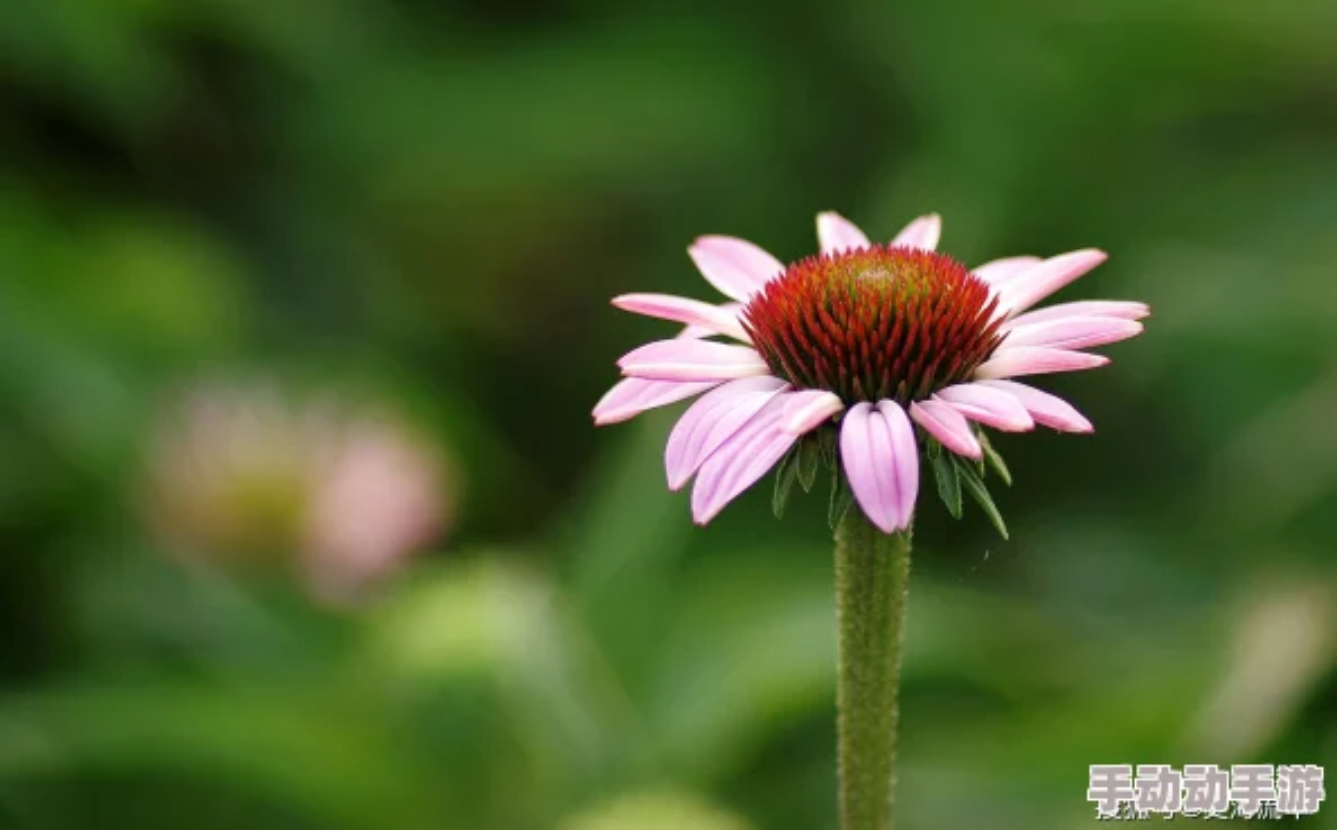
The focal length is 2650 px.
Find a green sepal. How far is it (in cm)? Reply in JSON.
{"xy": [980, 493], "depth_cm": 31.5}
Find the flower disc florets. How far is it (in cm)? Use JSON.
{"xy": [874, 322], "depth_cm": 32.6}
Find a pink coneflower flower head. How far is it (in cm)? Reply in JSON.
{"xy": [860, 365], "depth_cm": 32.2}
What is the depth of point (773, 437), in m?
0.300
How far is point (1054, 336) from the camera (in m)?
0.315
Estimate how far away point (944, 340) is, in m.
0.322
